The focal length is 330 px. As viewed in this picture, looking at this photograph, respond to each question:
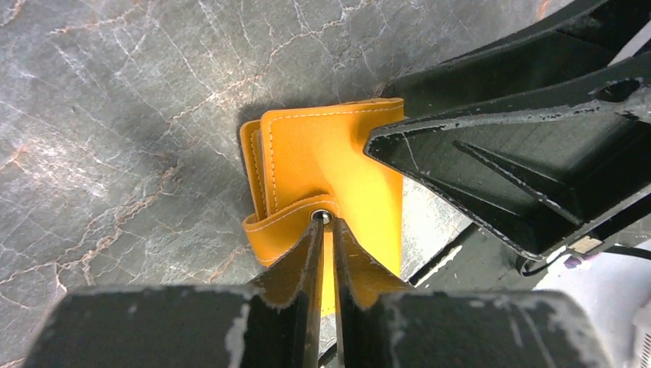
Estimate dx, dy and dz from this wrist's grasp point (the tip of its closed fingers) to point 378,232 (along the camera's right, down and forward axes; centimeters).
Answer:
(2.6, 0.6, 2.0)

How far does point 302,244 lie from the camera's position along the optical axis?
0.11 metres

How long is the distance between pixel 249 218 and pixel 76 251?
65 mm

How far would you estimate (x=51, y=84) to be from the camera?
106 mm

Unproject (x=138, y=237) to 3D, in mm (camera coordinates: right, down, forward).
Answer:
(-76, 21, 131)

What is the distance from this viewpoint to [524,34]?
0.436 ft

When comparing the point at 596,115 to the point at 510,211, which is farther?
the point at 510,211

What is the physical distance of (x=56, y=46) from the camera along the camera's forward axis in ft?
0.34

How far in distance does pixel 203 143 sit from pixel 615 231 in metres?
0.15

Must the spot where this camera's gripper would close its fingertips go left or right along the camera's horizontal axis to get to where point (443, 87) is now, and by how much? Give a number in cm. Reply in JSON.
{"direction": "right", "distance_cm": 5.3}

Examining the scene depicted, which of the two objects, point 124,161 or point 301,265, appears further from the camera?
point 124,161

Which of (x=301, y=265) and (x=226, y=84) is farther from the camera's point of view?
(x=226, y=84)

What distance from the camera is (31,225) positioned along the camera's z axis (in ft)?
0.37

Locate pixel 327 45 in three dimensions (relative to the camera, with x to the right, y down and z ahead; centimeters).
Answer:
(-0.2, -6.2, 14.7)

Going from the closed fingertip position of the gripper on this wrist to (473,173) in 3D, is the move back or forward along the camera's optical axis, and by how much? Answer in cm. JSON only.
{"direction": "back", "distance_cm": 2.5}

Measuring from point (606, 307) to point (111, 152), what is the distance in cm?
56.0

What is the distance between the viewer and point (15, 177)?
108 millimetres

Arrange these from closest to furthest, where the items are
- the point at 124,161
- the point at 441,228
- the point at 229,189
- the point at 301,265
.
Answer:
the point at 301,265 → the point at 124,161 → the point at 229,189 → the point at 441,228

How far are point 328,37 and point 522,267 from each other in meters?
0.25

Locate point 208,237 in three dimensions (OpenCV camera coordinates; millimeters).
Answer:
(-54, 23, 145)

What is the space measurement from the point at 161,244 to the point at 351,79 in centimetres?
11.1

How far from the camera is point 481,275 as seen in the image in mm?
259

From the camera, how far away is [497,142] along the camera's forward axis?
114 mm

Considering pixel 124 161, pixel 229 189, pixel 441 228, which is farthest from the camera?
pixel 441 228

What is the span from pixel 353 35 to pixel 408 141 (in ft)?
0.20

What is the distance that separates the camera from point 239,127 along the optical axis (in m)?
0.14

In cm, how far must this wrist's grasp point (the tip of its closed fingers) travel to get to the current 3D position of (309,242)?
3.9
